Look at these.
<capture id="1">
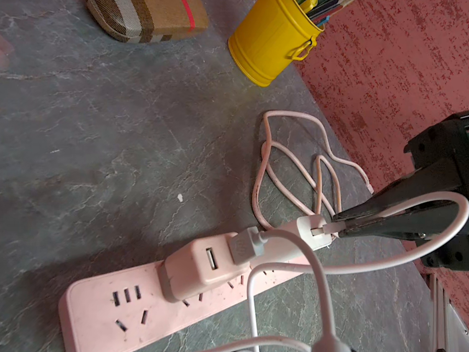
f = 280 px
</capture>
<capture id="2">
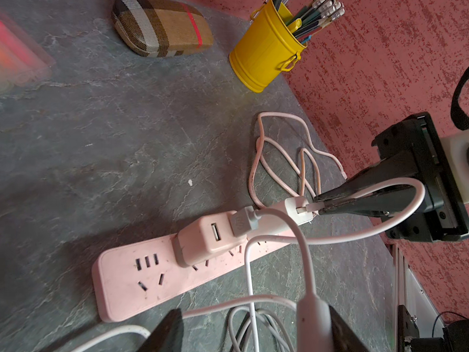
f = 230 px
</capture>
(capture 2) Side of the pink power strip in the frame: left.
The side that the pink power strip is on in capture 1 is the left.
